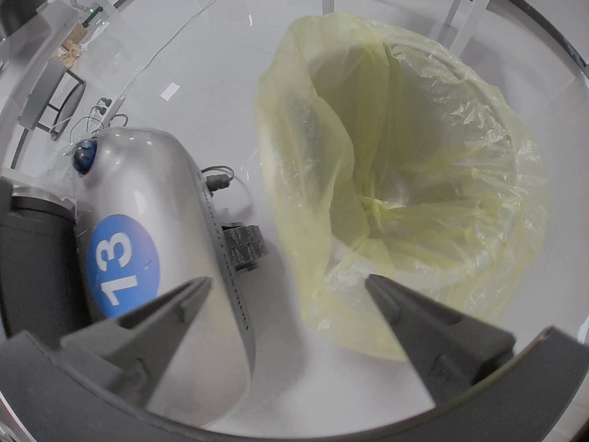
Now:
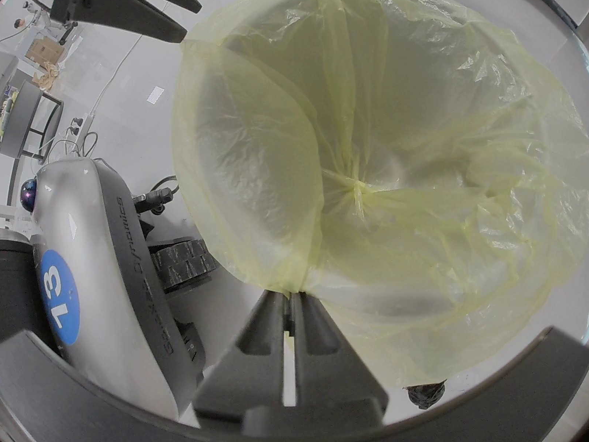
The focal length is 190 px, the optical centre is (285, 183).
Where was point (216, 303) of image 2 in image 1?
[252, 292]
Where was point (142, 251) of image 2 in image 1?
[219, 228]
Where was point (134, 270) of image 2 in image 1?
[218, 243]
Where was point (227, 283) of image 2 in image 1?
[267, 272]
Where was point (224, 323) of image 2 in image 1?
[258, 313]
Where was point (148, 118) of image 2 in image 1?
[190, 108]
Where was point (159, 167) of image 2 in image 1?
[201, 157]
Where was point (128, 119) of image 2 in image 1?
[166, 107]
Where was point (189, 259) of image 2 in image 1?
[250, 242]
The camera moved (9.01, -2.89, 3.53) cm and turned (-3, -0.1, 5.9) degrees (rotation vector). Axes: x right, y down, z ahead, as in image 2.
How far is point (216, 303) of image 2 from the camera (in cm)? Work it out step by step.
Same point in image 1: (252, 292)
Lens distortion: too large to triangulate
Depth: about 31.7 cm
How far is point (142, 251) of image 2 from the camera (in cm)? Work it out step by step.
Same point in image 1: (219, 228)
Lens distortion: too large to triangulate
Depth: about 17.5 cm
